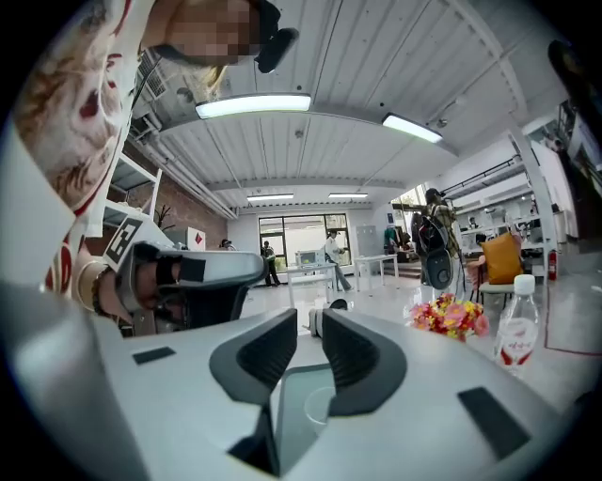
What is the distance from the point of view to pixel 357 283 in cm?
309.7

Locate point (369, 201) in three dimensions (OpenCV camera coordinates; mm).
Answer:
(2505, -1499, 5303)

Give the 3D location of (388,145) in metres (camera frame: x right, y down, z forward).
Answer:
(1.626, -1.875, 2.299)

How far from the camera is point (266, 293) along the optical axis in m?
3.803

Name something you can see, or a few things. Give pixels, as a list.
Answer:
- cup [320,408]

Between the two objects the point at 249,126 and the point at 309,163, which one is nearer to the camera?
the point at 249,126

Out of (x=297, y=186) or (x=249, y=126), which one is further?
(x=297, y=186)

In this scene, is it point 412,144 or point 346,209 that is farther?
point 346,209

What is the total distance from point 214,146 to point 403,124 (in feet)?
9.727

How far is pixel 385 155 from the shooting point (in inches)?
103.64

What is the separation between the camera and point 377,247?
516.4cm

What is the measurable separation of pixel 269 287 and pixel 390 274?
4098 millimetres

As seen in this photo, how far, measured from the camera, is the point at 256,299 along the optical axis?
3271 millimetres

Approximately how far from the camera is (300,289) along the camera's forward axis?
3.838 m

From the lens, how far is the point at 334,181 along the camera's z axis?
11.676 feet

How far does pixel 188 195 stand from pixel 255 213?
250.5 cm

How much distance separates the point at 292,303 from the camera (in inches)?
85.30

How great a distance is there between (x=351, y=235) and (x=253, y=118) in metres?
4.520
